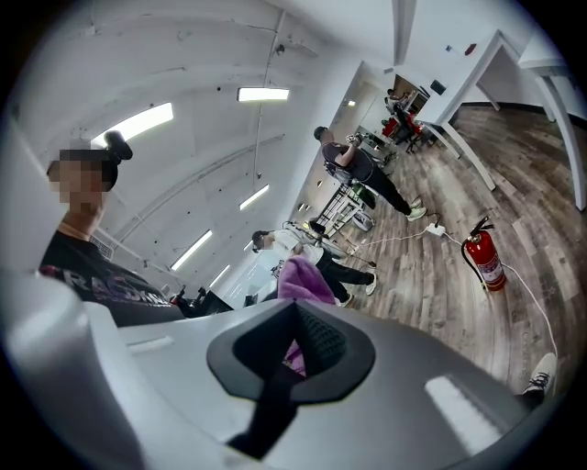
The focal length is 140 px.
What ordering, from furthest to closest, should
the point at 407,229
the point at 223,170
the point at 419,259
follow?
the point at 223,170
the point at 407,229
the point at 419,259

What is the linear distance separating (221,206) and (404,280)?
14.258 ft

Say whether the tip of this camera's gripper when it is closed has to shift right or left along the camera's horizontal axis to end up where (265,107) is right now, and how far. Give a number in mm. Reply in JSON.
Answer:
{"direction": "left", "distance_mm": 698}

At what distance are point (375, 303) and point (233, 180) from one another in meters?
4.04

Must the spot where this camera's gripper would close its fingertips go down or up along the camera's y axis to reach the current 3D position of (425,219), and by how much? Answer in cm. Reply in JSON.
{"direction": "up", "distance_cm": 18.8}

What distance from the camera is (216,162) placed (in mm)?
2425

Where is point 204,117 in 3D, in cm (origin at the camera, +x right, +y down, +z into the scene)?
(-146.8, -182.8, 157.7)

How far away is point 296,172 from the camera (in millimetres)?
4466

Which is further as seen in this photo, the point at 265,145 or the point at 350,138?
the point at 265,145

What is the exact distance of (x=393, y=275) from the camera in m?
1.22

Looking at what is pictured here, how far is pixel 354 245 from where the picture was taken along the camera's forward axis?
275.7cm

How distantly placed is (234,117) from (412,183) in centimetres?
343.2

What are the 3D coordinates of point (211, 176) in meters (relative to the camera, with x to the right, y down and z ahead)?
(-1.966, -1.265, 2.753)

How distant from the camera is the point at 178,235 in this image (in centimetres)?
280.5

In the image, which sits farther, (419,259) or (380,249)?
(380,249)

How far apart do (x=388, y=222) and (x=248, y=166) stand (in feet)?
12.25

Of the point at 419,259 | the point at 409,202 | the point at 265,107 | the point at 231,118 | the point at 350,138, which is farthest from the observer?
the point at 265,107

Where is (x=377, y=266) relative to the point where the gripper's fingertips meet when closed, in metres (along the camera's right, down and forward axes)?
(1.027, 0.389, 1.493)

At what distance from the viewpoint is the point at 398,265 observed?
1.24 metres

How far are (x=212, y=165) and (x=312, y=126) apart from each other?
2710 mm

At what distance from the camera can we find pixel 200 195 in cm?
280.7

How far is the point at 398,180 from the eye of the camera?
100.89 inches

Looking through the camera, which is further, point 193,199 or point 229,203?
point 229,203

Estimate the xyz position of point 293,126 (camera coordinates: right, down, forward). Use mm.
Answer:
(-125, -3032, 3410)

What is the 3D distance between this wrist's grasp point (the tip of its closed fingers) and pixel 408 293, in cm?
130.8

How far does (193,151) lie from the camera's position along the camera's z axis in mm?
1851

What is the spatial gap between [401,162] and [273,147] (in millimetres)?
3621
